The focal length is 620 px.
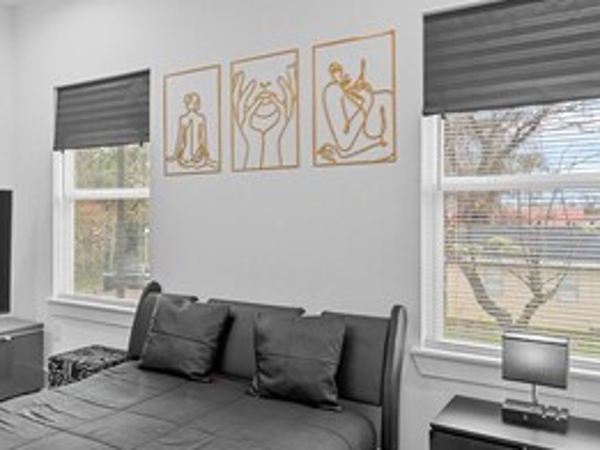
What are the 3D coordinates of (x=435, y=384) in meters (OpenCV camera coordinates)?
(0.60, 0.76, 3.15)

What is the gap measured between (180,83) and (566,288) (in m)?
2.37

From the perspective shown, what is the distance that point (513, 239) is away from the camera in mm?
3065

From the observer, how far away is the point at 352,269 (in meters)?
3.32

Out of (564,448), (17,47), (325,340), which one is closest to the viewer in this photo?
(564,448)

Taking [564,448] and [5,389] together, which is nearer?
[564,448]

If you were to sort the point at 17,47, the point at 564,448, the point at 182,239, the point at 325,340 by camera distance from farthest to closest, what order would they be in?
the point at 17,47 → the point at 182,239 → the point at 325,340 → the point at 564,448

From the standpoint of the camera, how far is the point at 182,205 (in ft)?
12.5

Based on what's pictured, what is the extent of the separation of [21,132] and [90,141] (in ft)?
2.51

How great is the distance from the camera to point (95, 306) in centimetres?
416

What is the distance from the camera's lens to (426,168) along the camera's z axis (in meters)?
3.16

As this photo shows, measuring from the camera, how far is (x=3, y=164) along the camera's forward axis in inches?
176

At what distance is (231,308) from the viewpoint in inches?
131

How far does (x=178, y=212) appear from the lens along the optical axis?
3842 mm

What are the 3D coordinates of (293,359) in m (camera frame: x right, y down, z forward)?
(-0.06, 0.62, 2.92)

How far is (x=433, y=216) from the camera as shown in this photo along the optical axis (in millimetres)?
3185

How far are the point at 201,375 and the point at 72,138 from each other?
7.03ft

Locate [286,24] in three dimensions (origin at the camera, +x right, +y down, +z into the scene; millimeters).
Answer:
(-109, -1120, 3486)

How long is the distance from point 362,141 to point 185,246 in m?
1.28

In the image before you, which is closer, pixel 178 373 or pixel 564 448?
pixel 564 448

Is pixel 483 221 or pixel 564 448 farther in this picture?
pixel 483 221

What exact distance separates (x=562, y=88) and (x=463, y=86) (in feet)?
1.33

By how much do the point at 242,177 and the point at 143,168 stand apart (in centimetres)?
87
